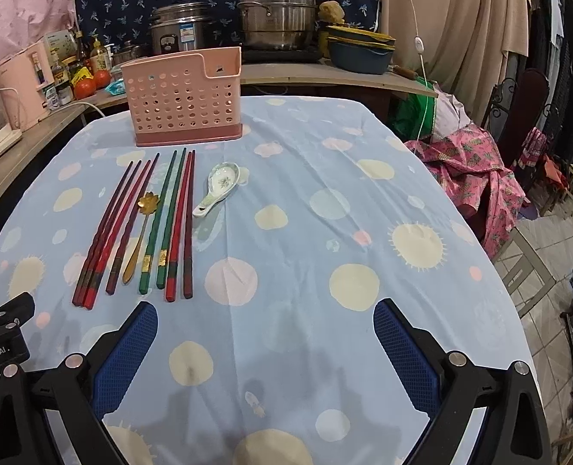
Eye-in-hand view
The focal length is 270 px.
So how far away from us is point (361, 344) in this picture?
18.8 centimetres
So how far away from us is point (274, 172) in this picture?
33.5 centimetres
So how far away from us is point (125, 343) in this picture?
7.6 centimetres
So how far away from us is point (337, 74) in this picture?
69.4 centimetres
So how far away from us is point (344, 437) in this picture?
13.8 centimetres
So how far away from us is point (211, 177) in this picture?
30.6 centimetres
